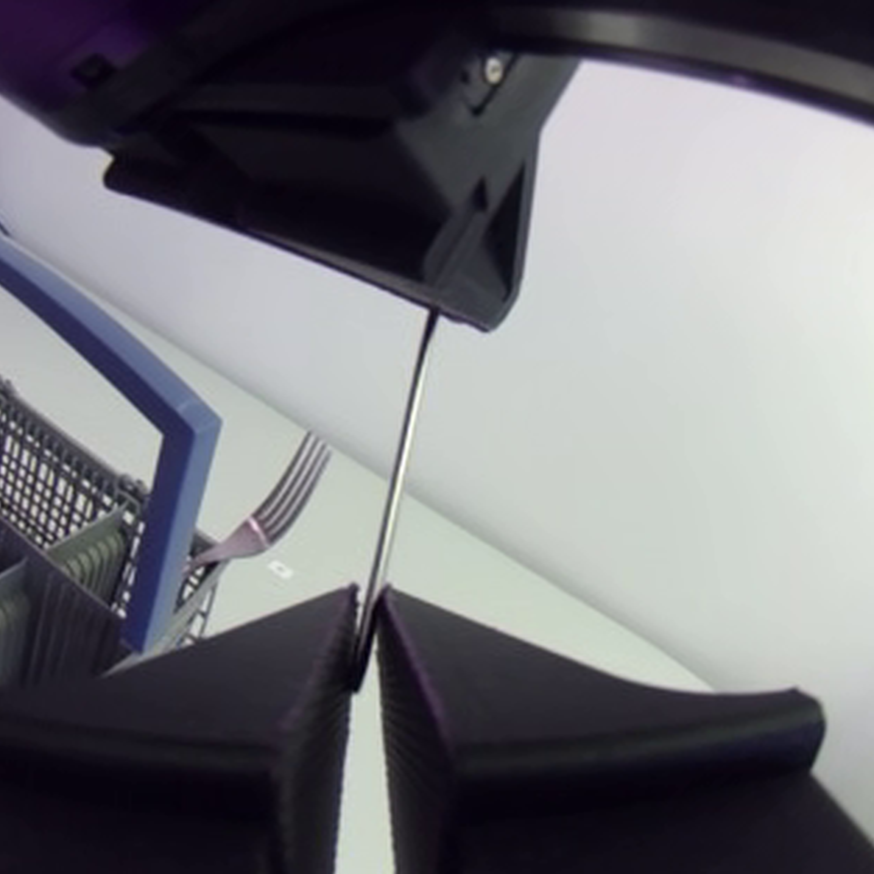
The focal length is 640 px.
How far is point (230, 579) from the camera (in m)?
0.451
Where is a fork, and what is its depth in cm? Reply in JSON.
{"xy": [266, 526], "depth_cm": 28.0}
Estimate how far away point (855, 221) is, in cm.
52.2
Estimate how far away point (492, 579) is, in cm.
64.2
